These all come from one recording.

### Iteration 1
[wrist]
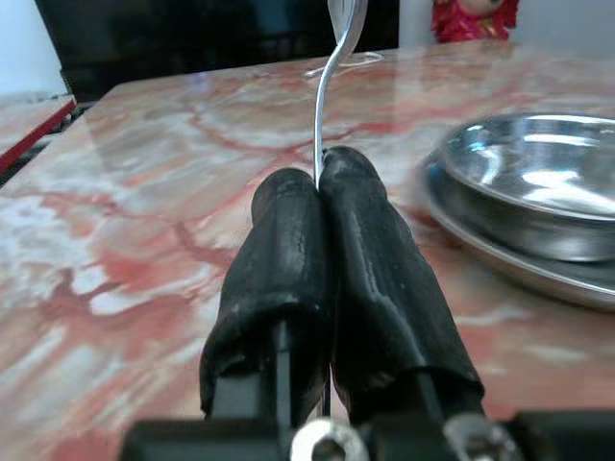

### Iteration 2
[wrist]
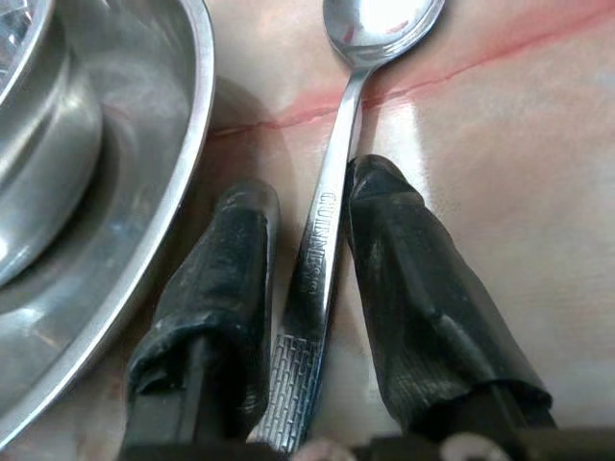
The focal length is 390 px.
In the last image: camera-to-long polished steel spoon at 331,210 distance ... 101 mm
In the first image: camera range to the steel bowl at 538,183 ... 257 mm
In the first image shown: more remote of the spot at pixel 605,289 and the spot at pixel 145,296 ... the spot at pixel 145,296
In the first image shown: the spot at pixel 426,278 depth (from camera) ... 75 mm
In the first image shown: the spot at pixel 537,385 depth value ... 160 mm
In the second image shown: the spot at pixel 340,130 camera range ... 114 mm
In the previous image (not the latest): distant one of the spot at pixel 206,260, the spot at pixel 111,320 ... the spot at pixel 206,260
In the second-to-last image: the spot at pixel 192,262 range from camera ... 256 mm
